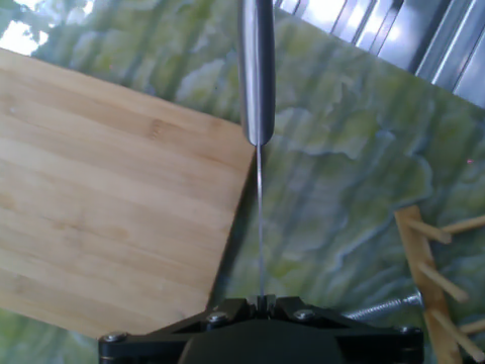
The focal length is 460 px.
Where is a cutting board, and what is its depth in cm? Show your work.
Position in the image: (95, 173)
Endpoints: (27, 315), (102, 81)
Size in the image = sqrt((102 - 27)^2 + (315 - 81)^2) = 246 px
True size ≈ 23.6 cm
Distance from the camera = focal length * true size / size in the image = 460 * 23.6 / 246 = 44.1 cm
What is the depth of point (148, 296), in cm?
43.7
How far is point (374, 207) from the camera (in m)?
0.44
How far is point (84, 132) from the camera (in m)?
0.43
